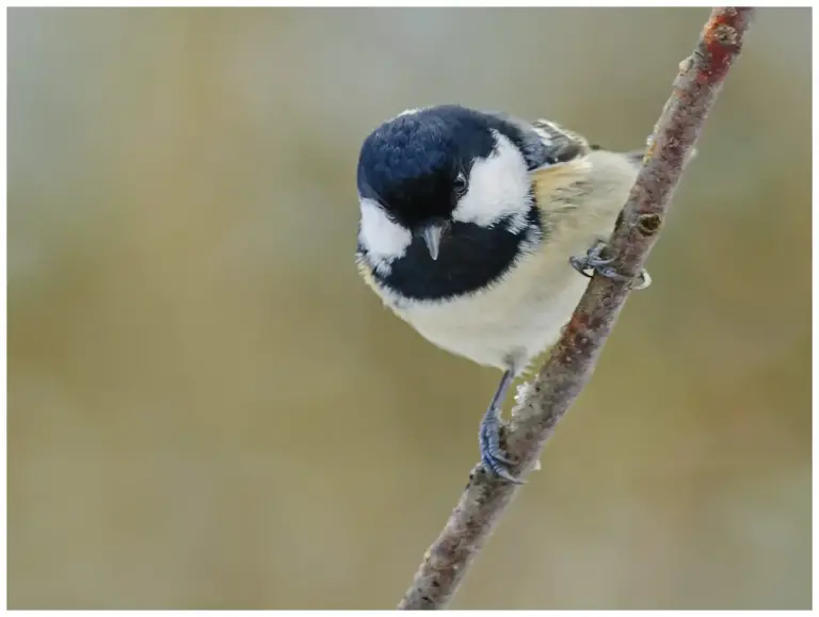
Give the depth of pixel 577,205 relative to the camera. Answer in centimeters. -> About 17.8 centimeters from the camera.
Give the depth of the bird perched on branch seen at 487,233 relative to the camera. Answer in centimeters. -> About 17.3 centimeters from the camera.
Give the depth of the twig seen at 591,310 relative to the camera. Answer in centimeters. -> About 16.2 centimeters from the camera.
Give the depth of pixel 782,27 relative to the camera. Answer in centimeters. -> About 25.6 centimeters from the camera.
